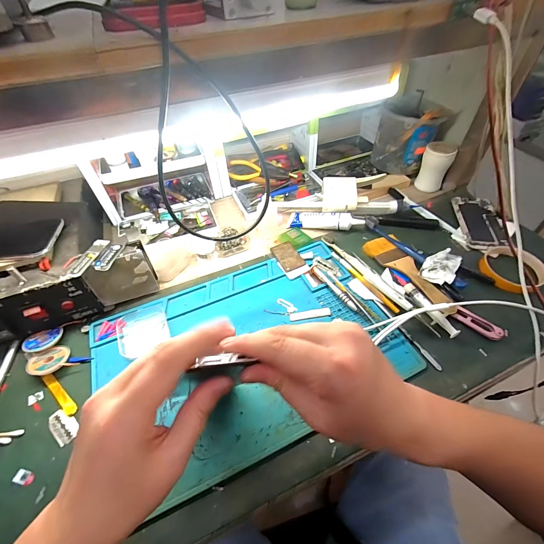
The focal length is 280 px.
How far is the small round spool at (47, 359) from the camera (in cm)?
36.1
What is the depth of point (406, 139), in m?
0.53
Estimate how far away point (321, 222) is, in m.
0.50
